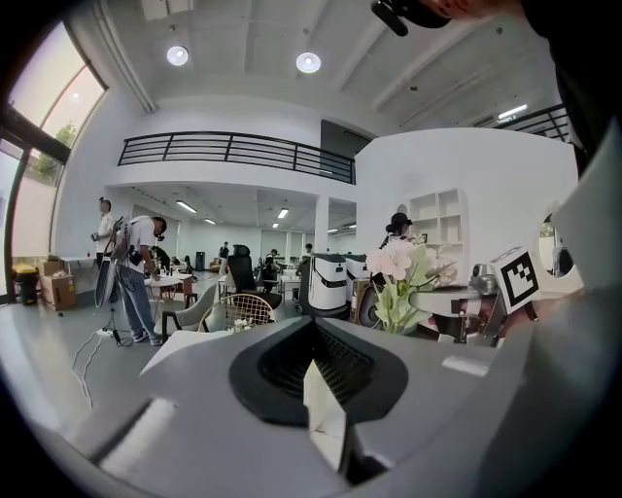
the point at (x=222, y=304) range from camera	2.52 m
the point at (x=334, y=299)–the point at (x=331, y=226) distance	4.60 m
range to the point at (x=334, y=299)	2.19 m
